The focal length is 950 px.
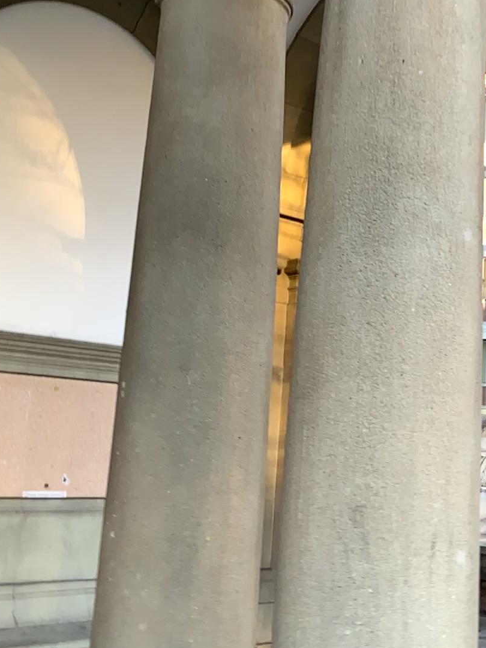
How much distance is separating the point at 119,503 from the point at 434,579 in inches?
35.2

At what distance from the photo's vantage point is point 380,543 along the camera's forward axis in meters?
1.79

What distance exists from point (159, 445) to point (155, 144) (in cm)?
78

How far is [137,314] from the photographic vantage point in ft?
7.94

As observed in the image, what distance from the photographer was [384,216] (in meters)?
1.88

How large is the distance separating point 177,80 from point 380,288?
0.95 metres

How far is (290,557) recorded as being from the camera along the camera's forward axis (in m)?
1.86

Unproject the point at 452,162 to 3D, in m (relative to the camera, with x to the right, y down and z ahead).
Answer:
(0.42, -0.33, 1.89)

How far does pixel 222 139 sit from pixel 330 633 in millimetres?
1273

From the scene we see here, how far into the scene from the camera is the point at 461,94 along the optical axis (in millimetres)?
1949

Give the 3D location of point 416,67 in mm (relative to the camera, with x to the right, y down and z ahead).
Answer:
(354, -527, 1921)

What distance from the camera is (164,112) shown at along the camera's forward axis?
249cm

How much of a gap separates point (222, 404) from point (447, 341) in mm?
721

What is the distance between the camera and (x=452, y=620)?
1793 mm

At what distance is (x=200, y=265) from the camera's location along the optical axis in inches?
95.0

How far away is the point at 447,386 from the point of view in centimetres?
183

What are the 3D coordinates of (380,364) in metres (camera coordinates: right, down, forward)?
(0.27, 0.08, 1.84)
